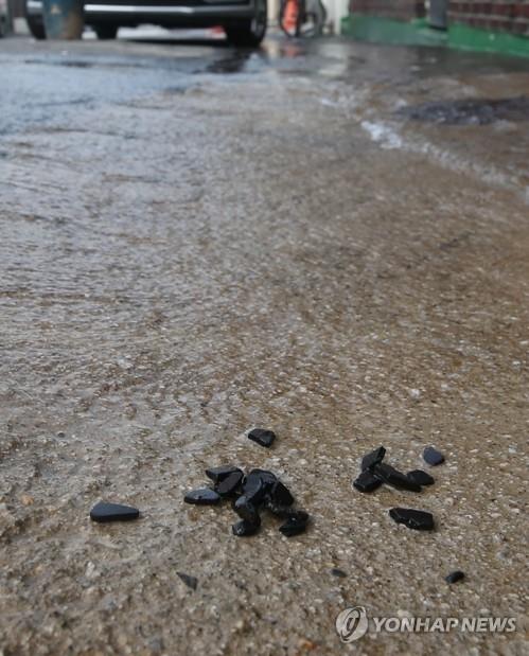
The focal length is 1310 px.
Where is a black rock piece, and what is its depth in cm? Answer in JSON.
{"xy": [113, 512], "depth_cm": 53.7}
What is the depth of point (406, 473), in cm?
58.1
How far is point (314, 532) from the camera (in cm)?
53.7
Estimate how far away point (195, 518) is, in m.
0.54
